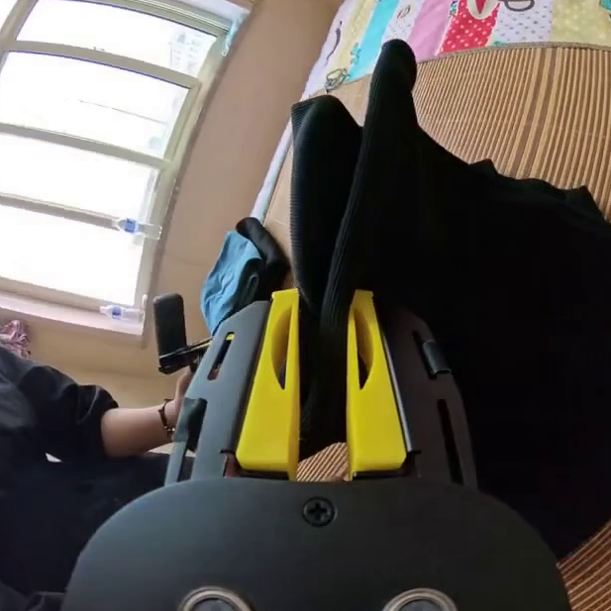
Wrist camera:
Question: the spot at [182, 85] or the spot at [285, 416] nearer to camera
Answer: spot at [285, 416]

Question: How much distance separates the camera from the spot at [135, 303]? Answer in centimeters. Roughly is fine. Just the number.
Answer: 163

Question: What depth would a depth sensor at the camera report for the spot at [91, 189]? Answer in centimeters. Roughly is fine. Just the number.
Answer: 123

